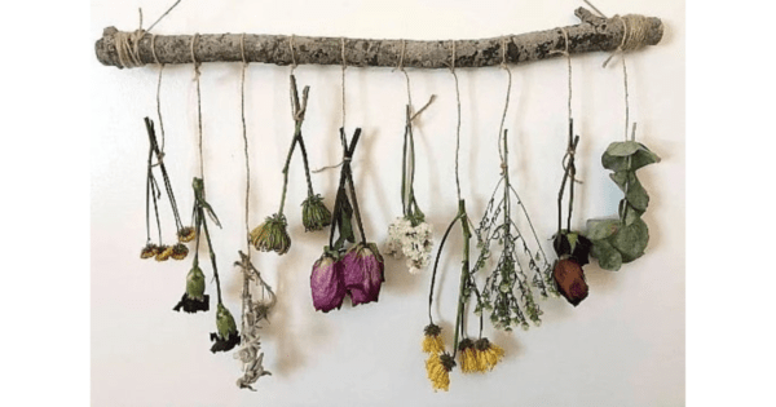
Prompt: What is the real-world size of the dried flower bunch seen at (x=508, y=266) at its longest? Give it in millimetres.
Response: 163 mm.

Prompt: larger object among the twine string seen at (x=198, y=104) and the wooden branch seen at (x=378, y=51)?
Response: The wooden branch.

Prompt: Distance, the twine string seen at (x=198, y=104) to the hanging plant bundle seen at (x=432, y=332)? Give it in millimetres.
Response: 271 mm.

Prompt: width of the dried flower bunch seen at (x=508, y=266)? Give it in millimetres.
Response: 58 mm.

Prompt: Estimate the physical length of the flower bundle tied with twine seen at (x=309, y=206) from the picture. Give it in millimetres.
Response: 134 mm.

